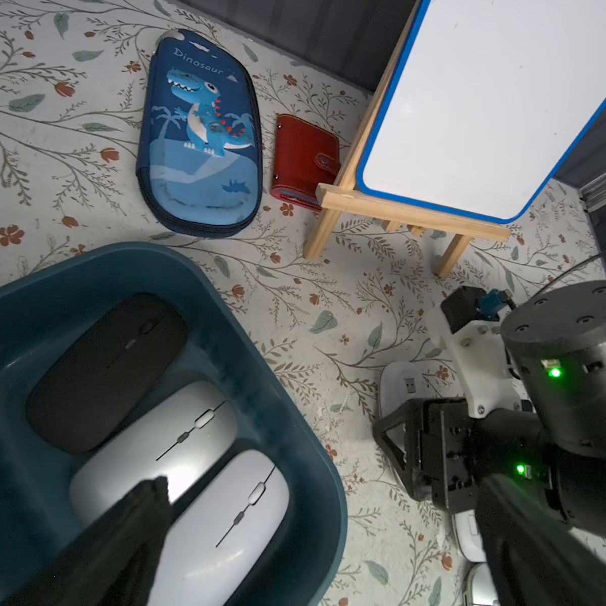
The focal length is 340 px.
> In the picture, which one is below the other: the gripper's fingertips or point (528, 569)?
Point (528, 569) appears below the gripper's fingertips in the picture.
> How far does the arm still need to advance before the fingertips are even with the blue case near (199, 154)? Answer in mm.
273 mm more.
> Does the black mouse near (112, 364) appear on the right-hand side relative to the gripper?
No.
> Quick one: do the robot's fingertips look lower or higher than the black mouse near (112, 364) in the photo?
In the photo, the robot's fingertips appear lower than the black mouse near (112, 364).
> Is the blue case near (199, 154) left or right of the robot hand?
The blue case near (199, 154)? left.
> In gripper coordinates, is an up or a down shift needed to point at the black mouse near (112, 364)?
It's down.
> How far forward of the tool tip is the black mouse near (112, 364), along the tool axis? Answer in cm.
12.4 cm.
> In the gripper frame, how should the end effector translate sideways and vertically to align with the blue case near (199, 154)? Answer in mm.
The gripper should go 109 mm left and 61 mm up.
